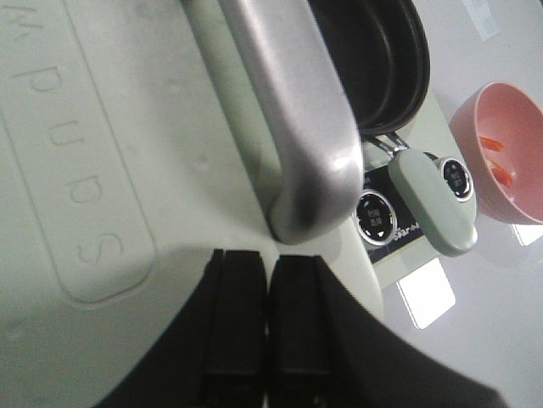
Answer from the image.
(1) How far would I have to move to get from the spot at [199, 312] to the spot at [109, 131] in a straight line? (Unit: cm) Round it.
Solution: 7
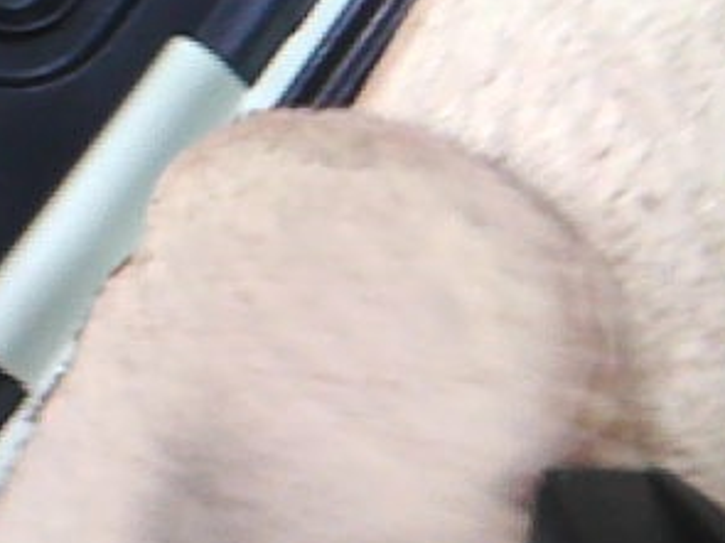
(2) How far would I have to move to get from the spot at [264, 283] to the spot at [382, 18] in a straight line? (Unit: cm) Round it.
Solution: 9
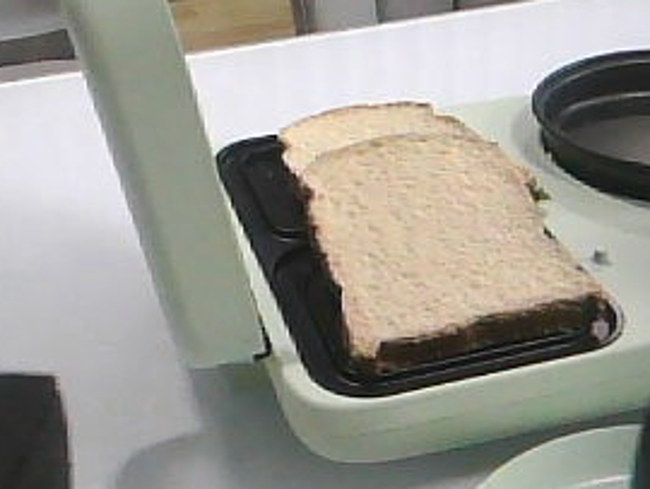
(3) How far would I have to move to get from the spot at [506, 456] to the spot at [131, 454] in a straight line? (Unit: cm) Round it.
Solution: 16
